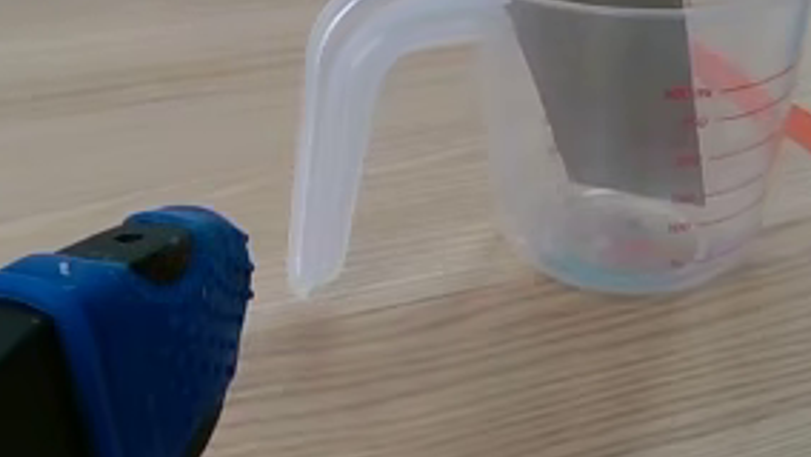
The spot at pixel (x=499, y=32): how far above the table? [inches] 3
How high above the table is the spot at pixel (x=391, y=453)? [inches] 0
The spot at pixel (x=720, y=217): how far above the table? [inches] 1
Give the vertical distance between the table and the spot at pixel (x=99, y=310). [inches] 5
